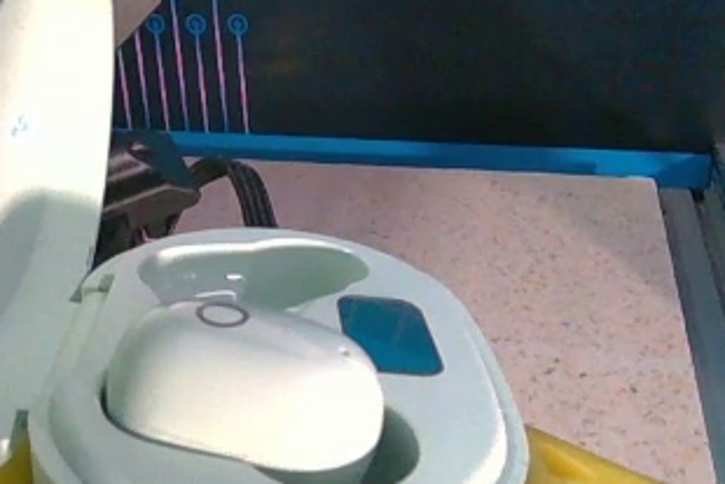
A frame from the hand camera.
The longest measurement of the earbud seen at 221,377 is around 21 millimeters.
